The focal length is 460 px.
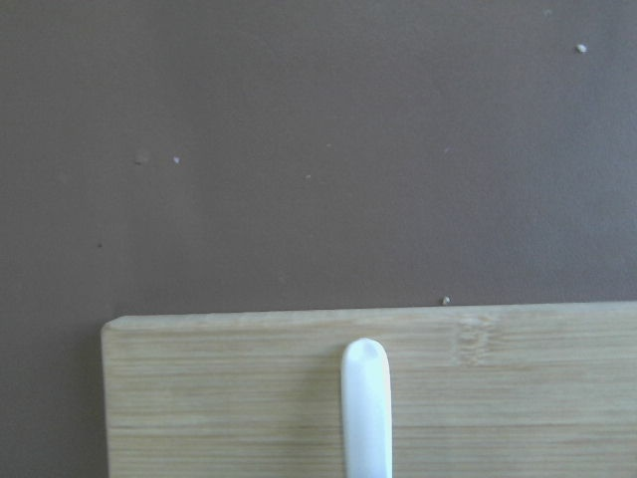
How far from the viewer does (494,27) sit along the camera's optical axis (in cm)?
18.2

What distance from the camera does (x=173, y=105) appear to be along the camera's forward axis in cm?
19.3

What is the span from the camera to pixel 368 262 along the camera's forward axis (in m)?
0.189

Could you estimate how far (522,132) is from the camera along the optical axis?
0.183 m

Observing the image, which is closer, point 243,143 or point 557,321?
point 557,321

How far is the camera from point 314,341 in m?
0.174

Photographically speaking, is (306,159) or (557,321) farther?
(306,159)

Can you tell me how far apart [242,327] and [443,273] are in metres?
0.083

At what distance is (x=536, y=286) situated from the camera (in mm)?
184

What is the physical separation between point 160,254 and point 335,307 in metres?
0.077

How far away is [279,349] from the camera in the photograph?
17.5cm

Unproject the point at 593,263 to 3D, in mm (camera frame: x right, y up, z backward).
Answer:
(108, -10, -182)

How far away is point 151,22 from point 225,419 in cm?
16.4

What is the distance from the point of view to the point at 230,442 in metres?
0.177

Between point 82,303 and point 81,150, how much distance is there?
6.5 centimetres

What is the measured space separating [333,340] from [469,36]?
0.131 m

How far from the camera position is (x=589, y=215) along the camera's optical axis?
182 millimetres

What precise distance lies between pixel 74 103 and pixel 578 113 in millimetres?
207

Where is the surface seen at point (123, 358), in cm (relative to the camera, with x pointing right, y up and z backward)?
(-7.7, -4.7, -18.0)

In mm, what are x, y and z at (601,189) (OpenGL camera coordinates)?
(111, 19, -181)

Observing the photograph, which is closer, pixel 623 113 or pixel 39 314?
pixel 623 113
